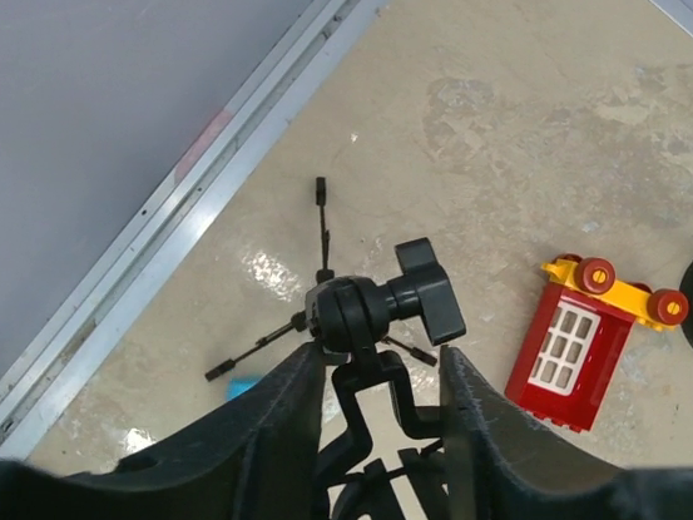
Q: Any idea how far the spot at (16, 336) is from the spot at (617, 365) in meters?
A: about 0.458 m
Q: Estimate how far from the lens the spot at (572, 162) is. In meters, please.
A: about 0.439 m
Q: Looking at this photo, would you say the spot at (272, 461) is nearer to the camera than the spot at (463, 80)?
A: yes
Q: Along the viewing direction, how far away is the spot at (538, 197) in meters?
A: about 0.434 m
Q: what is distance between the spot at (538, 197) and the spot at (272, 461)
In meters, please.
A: about 0.395 m
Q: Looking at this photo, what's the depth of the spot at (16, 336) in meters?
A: about 0.404 m
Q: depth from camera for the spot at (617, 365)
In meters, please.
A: about 0.426 m
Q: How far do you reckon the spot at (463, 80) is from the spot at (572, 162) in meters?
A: about 0.115 m
